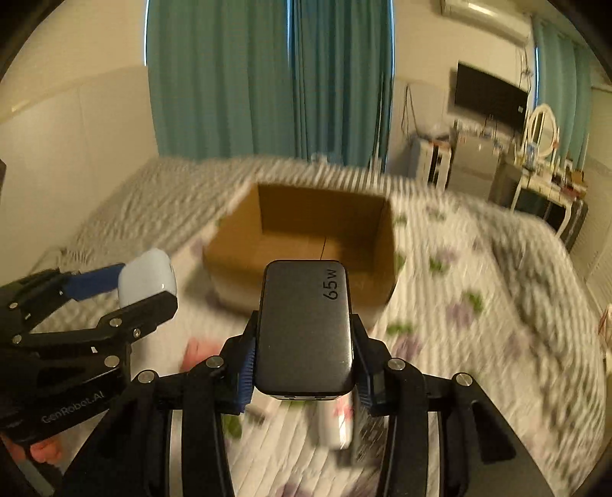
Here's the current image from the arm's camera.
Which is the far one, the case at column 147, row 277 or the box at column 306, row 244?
box
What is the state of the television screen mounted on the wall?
Switched off
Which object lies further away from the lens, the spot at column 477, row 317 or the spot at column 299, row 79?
spot at column 299, row 79
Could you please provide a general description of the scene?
The photo shows a bedroom in which a black gripper holds a dark device above a bed with floral bedding. A cardboard box rests on the bed, and a second gripper at the left holds a small white object. Curtains, a wall-mounted television, and a dressing table with a mirror are visible in the background.
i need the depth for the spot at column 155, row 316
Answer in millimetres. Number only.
107
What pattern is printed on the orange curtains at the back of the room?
The curtains are teal rather than orange, and they appear plain.
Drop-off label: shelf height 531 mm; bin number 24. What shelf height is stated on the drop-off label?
531 mm
